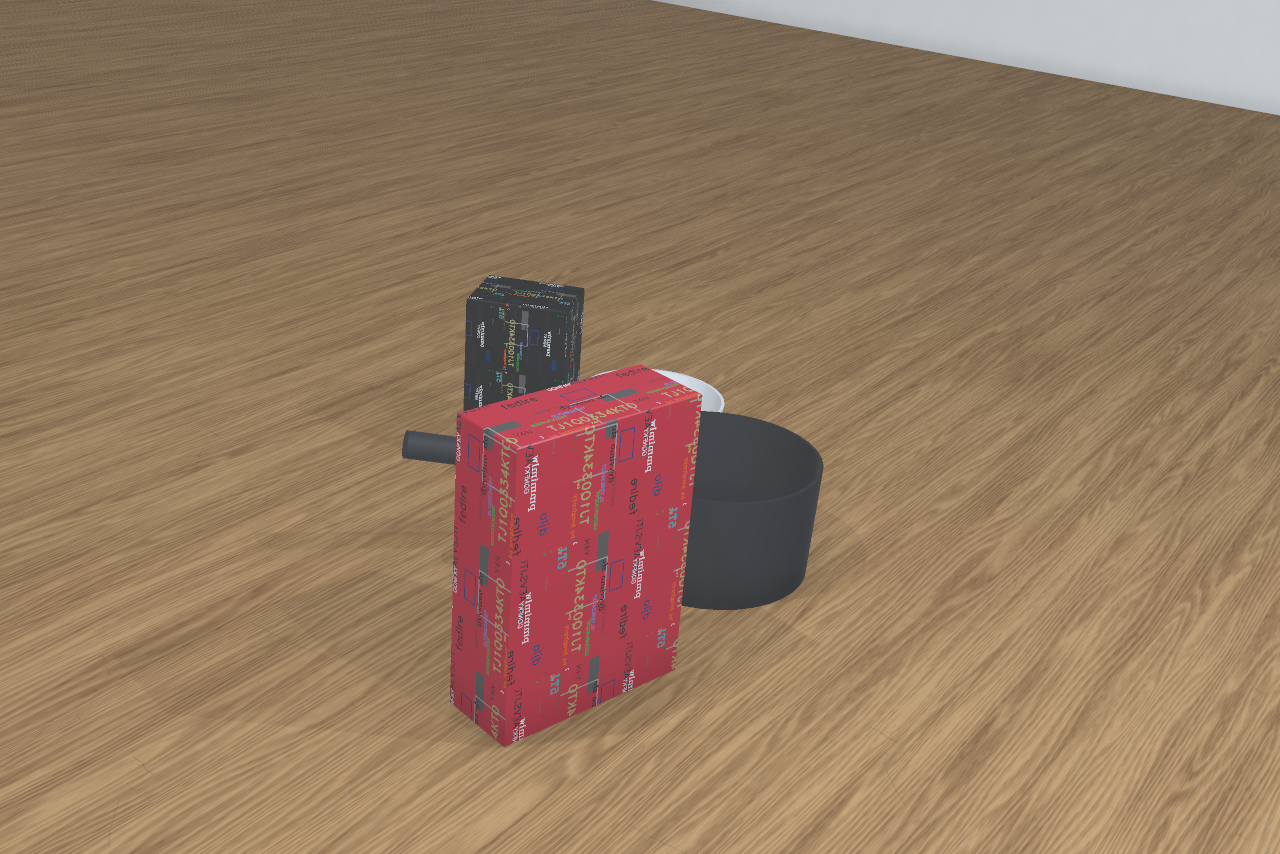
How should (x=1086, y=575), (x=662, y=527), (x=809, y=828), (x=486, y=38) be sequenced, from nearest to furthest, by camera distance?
(x=809, y=828) → (x=662, y=527) → (x=1086, y=575) → (x=486, y=38)

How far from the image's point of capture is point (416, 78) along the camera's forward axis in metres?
2.848

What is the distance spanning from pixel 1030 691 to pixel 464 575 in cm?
42.9

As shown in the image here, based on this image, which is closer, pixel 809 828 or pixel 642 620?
pixel 809 828

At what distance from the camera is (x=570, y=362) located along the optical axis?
1.292m

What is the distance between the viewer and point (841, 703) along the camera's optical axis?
103.8 centimetres

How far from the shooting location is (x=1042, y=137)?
9.132 ft

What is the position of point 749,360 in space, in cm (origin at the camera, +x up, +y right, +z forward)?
(7.4, 12.2, 162.5)

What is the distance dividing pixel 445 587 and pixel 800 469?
1.017 ft

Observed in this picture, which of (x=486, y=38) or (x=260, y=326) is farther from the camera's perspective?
(x=486, y=38)

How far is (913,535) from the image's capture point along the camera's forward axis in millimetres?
1277

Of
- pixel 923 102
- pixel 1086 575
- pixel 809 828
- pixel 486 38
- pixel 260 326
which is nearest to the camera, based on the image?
pixel 809 828

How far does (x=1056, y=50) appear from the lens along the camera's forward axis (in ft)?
11.154

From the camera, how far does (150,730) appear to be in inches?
37.51

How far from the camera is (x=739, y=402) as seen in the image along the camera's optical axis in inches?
59.68

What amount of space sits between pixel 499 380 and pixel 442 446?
0.190m

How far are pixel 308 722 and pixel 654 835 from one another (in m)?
0.248

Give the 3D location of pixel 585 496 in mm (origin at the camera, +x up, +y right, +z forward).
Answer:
(-44, -35, 928)

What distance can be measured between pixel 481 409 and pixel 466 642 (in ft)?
0.532

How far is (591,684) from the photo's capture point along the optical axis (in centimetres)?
100.1

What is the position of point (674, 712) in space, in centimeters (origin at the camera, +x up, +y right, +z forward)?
(-19.8, 2.4, 101.4)

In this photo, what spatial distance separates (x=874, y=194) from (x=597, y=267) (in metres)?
0.627

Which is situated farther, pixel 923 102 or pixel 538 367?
pixel 923 102
